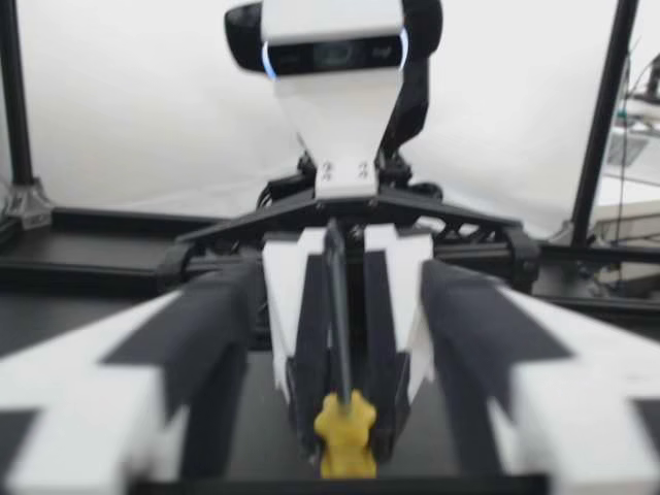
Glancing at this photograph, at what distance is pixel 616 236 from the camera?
0.937 meters

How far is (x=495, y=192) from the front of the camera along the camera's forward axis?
91.8cm

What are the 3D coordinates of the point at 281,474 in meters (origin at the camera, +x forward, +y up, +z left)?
(0.463, -0.163, 0.049)

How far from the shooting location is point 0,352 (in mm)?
574

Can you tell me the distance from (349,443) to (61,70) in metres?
0.813

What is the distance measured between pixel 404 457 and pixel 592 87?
54.9 cm

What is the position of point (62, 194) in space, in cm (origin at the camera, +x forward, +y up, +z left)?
(88.1, 6.7, 38.6)

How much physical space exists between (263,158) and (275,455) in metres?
0.559

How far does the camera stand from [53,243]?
2.572ft

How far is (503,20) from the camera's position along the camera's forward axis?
0.828m

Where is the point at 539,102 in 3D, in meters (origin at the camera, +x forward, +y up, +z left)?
(0.848, 0.183, -0.244)

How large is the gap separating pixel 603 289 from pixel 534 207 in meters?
0.168

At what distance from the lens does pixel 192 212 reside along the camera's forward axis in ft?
2.976

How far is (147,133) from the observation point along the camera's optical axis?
0.888 metres

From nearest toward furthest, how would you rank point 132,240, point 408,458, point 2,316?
point 408,458 → point 2,316 → point 132,240

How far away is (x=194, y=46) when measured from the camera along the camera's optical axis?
862 mm

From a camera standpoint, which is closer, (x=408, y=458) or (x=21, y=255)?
(x=408, y=458)

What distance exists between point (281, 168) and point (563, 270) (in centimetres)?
42.6

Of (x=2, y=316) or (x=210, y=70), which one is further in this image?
(x=210, y=70)

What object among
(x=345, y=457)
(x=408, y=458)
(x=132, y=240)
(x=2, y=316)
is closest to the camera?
(x=345, y=457)

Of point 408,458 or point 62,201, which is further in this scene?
point 62,201

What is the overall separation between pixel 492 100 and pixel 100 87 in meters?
0.509

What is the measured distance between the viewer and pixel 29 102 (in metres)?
0.822
